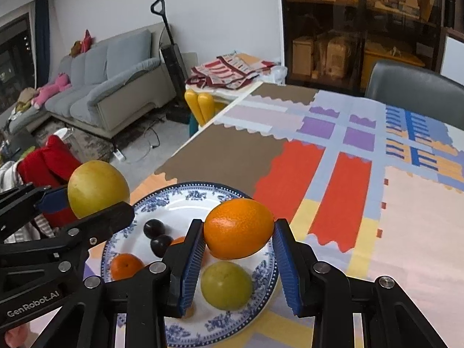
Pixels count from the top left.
Input: On a mirror-reversed display of this view, which side of the orange @ (238, 227) would the yellow fruit @ (96, 186) show up on, right or left?
A) right
B) left
Output: A
Input: Splitting the picture with one vertical line so the orange @ (238, 227) and the yellow fruit @ (96, 186) land on different sides, which side gets the orange @ (238, 227): right or left?
A) left
B) right
Output: B
